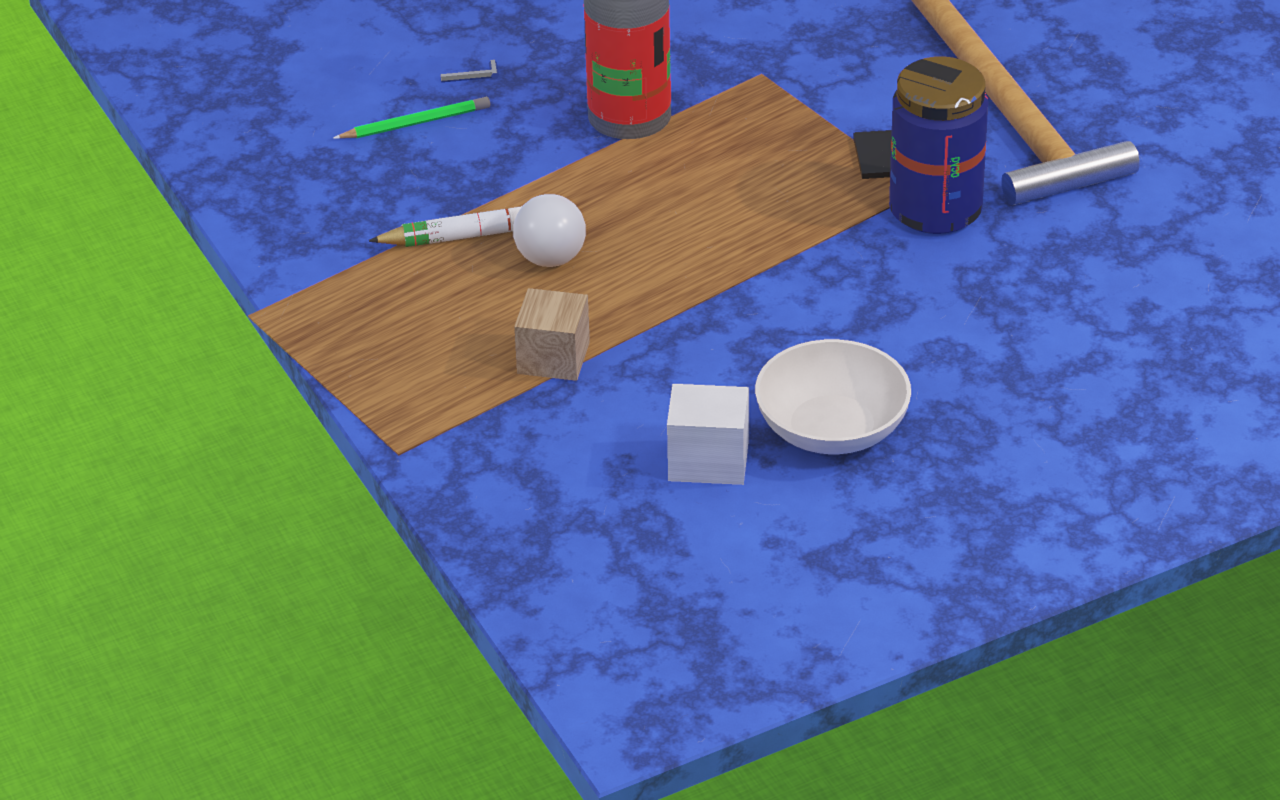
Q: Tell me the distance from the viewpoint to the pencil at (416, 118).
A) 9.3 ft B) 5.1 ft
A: A)
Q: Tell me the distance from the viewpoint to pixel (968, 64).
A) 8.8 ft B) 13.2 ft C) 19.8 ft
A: A)
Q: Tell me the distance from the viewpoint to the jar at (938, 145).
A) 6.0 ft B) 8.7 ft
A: B)
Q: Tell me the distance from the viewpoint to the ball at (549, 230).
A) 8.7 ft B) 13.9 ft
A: A)
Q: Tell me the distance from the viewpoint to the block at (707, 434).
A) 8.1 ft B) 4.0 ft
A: A)
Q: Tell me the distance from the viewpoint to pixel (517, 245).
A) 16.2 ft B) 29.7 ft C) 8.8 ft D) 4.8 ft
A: C)
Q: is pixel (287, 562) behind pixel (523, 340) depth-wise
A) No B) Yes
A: B)
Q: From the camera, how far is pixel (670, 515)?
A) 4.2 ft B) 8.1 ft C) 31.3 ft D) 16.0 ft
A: B)
